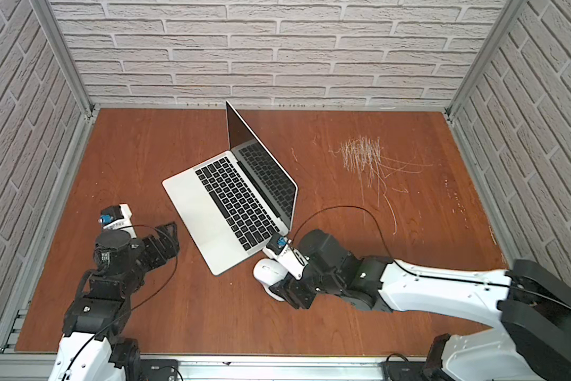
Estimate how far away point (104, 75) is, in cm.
117.8
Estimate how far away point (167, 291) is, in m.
0.873
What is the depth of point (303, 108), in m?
1.268
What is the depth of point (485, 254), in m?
0.934
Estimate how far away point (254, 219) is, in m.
0.977
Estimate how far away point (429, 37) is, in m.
1.073
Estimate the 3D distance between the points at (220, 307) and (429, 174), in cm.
67.4
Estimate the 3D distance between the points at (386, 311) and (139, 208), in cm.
65.2
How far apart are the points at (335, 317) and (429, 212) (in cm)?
38.2
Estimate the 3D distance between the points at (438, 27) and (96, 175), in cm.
102.1
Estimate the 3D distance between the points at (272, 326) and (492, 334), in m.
0.419
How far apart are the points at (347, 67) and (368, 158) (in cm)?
28.0
